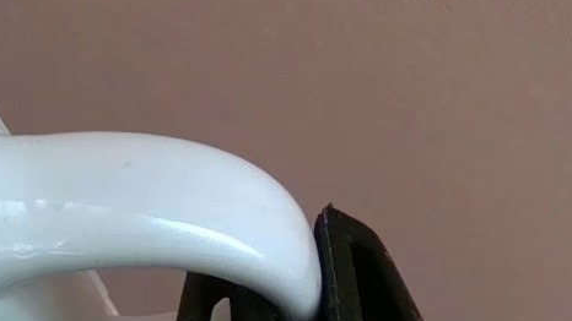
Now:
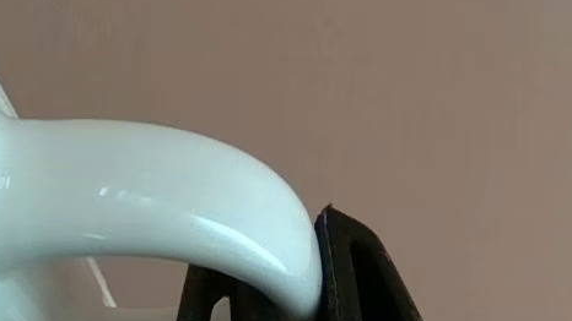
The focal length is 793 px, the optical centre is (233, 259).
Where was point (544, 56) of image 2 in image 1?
out of view
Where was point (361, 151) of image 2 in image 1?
[479, 3]
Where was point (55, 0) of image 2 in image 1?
out of view
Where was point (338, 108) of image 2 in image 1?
out of view
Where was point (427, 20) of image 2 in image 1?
out of view
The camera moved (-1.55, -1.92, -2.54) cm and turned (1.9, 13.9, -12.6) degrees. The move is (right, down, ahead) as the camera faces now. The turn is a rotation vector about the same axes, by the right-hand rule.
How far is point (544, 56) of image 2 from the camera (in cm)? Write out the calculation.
Match in image 1: out of view, so can't triangulate
Estimated depth ≈ 23.4 cm
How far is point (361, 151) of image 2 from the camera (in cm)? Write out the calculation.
Match in image 1: (479, 3)
Lens distortion: small
With the camera's turn undone = (479, 3) rotated by (-1.9, -13.9, 12.6) degrees = (323, 79)
Shift in y = 79 - 151 = -72 px
Pixels from centre = 79 - 259 = -180 px
Depth = (focal length · move down - pixels from centre · move ahead) / shift = (793 · (-1.92) - (-180) · (-2.54)) / (-72) = (-1522.56 - 457.2) / (-72) = -1979.76 / (-72) = 27.5 cm
